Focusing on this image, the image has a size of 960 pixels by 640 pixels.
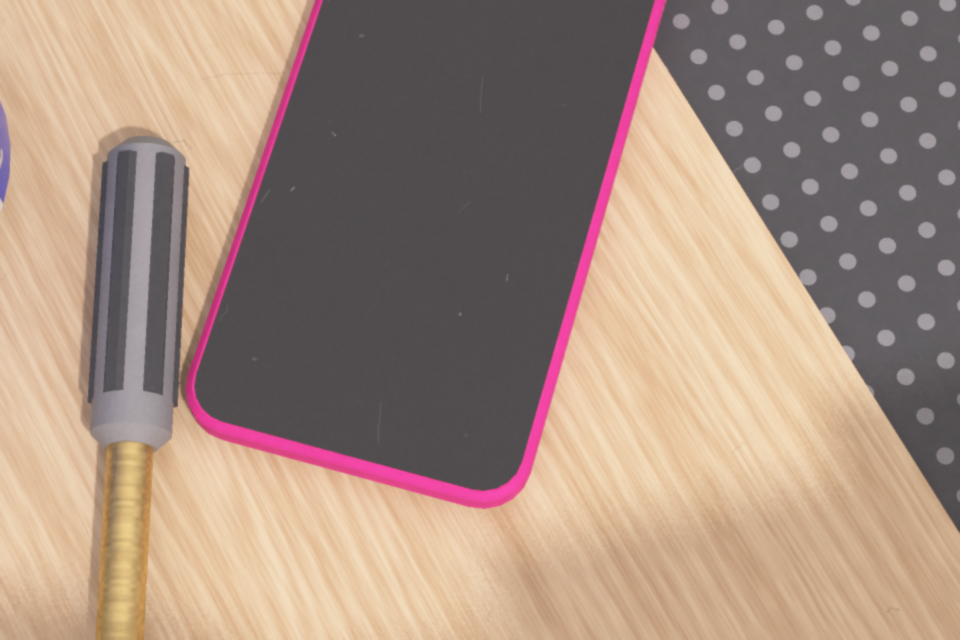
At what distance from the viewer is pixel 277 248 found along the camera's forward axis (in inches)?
21.28

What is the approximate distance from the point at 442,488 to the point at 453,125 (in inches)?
3.25

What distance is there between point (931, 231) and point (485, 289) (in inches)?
3.95

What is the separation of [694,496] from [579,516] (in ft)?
0.081

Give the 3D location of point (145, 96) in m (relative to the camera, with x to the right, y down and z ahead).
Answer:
(-0.075, -0.050, 0.562)

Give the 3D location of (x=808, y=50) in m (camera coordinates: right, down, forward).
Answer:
(0.074, -0.061, 0.568)

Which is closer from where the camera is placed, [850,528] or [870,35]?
[850,528]

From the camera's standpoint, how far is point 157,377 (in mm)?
522

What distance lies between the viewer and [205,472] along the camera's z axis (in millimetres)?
532

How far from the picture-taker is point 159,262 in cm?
53.0

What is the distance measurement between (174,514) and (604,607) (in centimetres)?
9.2

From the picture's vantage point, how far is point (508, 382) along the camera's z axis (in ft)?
1.739

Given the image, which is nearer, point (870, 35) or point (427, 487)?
point (427, 487)

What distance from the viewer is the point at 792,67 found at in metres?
0.566

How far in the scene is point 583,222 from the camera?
543 mm

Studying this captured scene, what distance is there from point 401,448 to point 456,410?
0.56 inches

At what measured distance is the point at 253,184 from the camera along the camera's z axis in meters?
0.547

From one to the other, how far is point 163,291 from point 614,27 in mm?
117

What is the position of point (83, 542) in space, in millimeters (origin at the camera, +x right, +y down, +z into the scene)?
(-83, 47, 527)

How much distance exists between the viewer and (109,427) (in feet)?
1.700

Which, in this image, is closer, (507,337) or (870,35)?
(507,337)
